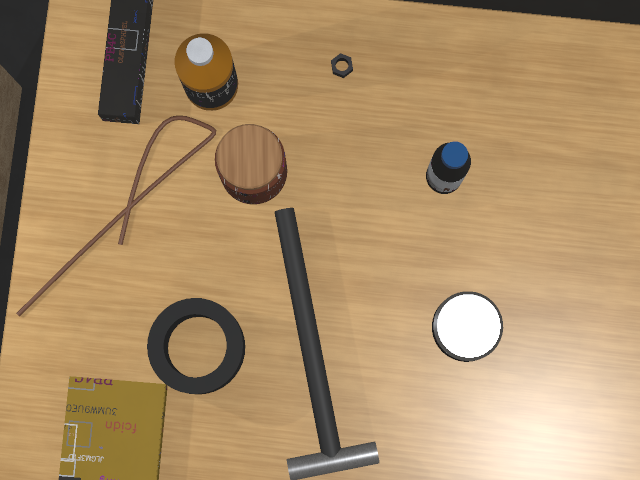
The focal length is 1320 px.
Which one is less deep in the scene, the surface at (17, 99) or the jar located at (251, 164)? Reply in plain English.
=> Measured from the camera, the closer of the surface at (17, 99) and the jar located at (251, 164) is the jar located at (251, 164).
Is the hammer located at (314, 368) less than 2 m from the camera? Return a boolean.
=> true
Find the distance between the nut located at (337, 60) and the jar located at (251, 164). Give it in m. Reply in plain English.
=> The distance from the nut located at (337, 60) to the jar located at (251, 164) is 0.21 m.
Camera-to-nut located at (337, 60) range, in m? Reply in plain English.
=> The distance between the lens and the nut located at (337, 60) is 1.68 m.
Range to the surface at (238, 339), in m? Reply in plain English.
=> The scene depth at the surface at (238, 339) is 1.60 m.
